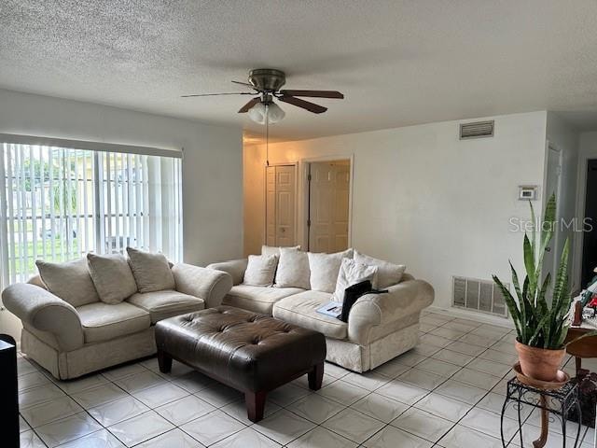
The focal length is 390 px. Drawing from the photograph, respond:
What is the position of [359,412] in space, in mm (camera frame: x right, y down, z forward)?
(407, 1251, 2629)

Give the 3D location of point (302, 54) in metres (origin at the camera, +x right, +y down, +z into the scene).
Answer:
(0.03, -1.11, 2.59)

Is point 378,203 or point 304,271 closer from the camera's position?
point 304,271

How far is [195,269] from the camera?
4.18 metres

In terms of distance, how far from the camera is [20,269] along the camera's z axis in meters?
3.65

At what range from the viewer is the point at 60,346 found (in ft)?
9.59

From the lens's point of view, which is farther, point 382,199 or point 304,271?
point 382,199

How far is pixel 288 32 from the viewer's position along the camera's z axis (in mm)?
2238

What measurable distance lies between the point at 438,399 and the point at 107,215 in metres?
3.57

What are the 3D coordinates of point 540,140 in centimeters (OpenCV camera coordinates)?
(255, -88, 416)

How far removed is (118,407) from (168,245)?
7.71 feet

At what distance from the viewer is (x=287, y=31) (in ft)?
7.30

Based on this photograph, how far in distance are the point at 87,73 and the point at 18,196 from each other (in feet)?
4.61

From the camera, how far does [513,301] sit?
1.95 m

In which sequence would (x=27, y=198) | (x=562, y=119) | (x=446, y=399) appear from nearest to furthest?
(x=446, y=399) → (x=27, y=198) → (x=562, y=119)

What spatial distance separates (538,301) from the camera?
1914mm

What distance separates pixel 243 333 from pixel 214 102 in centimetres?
231

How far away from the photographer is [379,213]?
5500mm

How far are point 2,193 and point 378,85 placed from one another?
3.39 m

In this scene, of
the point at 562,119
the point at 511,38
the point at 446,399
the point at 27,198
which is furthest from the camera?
the point at 562,119

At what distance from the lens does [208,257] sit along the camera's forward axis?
5.18 meters

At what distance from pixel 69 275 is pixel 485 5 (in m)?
3.69

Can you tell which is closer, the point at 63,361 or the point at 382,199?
the point at 63,361
